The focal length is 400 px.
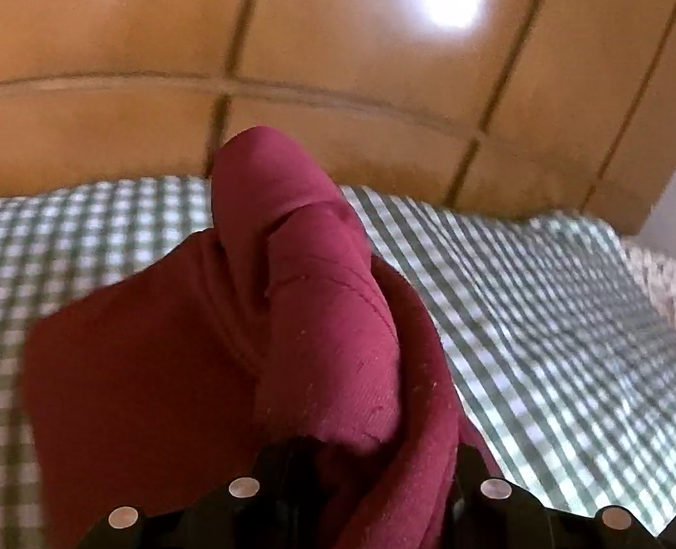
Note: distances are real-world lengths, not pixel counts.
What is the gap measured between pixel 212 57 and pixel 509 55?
41.9 centimetres

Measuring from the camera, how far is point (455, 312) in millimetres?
399

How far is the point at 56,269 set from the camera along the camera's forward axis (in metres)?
0.309

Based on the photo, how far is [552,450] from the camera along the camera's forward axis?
30.0 cm

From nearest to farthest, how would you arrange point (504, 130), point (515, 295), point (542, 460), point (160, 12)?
point (542, 460), point (160, 12), point (515, 295), point (504, 130)

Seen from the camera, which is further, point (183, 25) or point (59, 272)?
point (183, 25)

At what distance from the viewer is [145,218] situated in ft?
1.284

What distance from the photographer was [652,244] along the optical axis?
36.65 inches

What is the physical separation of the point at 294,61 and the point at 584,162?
60.6cm

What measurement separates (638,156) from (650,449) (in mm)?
728

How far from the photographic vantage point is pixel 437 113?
55.4cm

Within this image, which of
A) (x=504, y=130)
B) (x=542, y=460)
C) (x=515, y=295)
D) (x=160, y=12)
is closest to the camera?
(x=542, y=460)

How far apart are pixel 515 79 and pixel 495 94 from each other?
46mm

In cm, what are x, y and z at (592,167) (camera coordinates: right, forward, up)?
(52.7, 71.6, 24.3)

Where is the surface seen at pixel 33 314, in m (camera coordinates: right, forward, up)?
(-0.253, 0.266, -0.024)

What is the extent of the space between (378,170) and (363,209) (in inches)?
4.69

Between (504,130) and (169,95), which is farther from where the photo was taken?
(504,130)

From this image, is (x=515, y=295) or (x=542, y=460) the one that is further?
(x=515, y=295)

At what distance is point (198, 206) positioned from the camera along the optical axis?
42.5 cm

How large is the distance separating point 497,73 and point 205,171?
44.5 centimetres

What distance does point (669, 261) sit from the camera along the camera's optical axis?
720 millimetres

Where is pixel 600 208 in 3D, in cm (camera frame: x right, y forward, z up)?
(61.5, 81.0, 17.5)

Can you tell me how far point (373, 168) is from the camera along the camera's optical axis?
0.587m
